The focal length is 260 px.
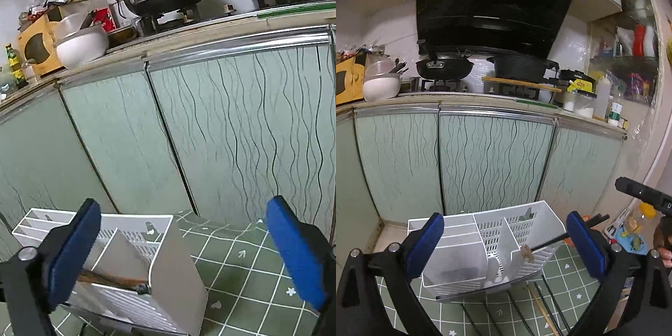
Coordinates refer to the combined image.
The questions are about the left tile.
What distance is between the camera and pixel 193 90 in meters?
0.587

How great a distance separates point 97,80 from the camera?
2.450 feet

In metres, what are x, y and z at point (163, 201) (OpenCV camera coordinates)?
(-0.016, 0.123, 0.933)

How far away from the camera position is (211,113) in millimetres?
599

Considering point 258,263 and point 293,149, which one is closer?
point 258,263

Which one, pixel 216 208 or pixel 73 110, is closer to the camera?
pixel 216 208

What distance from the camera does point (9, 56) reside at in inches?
44.61

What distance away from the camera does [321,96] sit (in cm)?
42.3

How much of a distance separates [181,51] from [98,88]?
1.118 feet

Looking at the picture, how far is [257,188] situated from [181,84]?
0.339 m

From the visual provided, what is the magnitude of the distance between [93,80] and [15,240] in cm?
64.1

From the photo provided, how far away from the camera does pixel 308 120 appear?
1.540 ft

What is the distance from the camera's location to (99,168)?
3.460 ft

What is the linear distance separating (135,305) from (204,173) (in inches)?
20.54

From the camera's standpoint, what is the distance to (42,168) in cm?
88.1

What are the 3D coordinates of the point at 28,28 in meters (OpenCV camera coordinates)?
(-0.748, -0.700, 1.054)

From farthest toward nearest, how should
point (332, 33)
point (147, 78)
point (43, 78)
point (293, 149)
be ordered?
point (43, 78) > point (147, 78) > point (293, 149) > point (332, 33)
